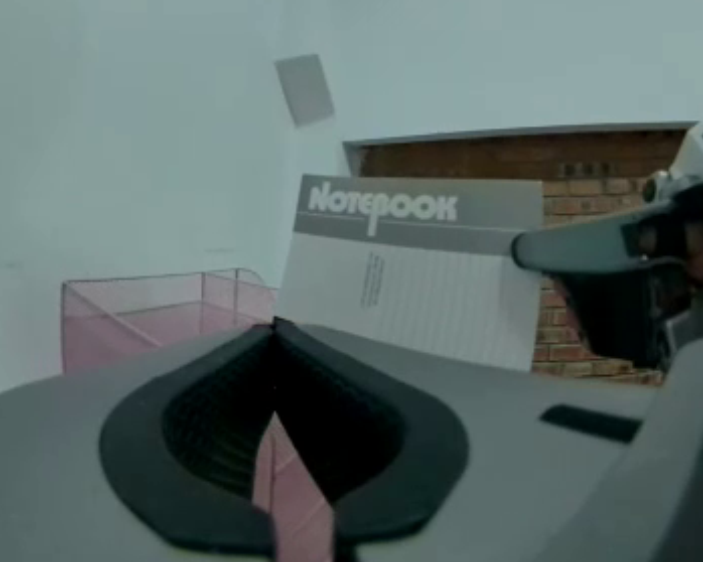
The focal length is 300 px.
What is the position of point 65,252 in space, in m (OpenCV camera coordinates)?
(-0.350, -0.011, 0.278)

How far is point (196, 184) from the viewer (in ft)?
1.611

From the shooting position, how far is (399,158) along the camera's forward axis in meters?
0.984

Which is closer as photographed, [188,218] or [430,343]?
[430,343]

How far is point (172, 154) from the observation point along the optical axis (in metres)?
0.420

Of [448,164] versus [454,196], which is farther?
[448,164]

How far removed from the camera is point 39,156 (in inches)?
8.41

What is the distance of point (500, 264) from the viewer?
0.691ft

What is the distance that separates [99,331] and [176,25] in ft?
1.747

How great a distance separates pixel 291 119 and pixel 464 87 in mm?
534

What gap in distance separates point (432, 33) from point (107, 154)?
0.956m

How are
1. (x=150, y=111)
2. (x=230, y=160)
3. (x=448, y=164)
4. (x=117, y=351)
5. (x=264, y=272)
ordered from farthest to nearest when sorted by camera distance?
(x=448, y=164), (x=264, y=272), (x=230, y=160), (x=150, y=111), (x=117, y=351)

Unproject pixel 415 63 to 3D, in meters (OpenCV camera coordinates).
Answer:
(0.231, -0.635, 0.779)

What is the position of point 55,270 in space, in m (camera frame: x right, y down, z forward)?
(-0.354, 0.014, 0.269)

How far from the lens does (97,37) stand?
227 mm

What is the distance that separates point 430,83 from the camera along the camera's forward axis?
0.785m

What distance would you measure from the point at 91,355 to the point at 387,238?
280mm

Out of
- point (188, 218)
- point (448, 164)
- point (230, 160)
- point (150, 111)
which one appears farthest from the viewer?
point (448, 164)

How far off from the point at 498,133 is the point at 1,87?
1085mm

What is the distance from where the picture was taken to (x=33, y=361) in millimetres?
255

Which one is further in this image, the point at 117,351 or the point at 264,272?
the point at 264,272

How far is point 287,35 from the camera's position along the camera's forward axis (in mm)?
670

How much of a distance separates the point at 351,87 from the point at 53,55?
2.711 feet
